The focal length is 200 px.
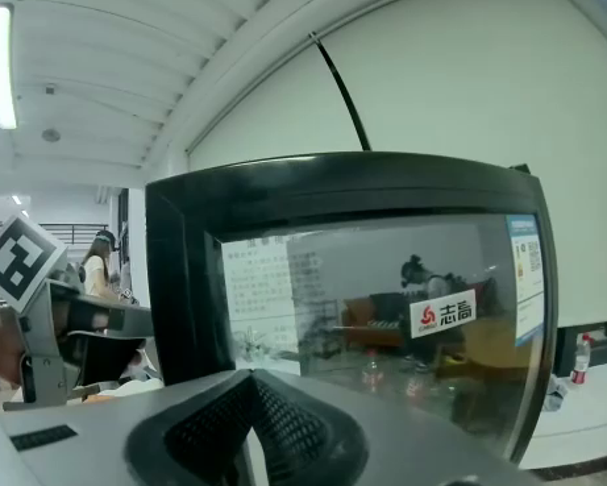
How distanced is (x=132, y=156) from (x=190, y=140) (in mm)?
925

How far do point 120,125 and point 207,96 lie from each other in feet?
3.39

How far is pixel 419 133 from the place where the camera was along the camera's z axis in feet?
2.83

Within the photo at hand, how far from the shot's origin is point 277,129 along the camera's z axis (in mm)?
1264

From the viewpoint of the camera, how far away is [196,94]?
1383mm

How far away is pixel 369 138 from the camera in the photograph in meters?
0.99

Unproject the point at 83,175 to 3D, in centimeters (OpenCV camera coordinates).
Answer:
(-248.9, -91.4, 142.6)

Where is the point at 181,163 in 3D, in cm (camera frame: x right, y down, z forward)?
(-123.5, -87.3, 178.2)

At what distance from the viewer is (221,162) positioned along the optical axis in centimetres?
155.5

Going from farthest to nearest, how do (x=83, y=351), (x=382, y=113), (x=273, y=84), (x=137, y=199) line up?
(x=137, y=199)
(x=273, y=84)
(x=382, y=113)
(x=83, y=351)

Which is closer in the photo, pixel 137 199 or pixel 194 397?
pixel 194 397

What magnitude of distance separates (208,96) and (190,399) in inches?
77.59

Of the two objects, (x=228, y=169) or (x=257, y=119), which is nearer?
(x=228, y=169)

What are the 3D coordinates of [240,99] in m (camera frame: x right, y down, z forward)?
(-0.464, -1.217, 1.444)

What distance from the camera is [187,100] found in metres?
1.44

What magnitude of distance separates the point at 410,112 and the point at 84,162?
3057 millimetres

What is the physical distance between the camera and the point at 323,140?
43.35 inches

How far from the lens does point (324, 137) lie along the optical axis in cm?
109.8

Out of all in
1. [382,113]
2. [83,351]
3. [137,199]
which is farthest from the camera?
[137,199]

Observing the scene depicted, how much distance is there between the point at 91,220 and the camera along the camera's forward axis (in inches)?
136.96

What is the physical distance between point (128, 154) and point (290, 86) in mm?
2071

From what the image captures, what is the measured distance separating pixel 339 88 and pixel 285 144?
463mm

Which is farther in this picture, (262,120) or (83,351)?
(262,120)
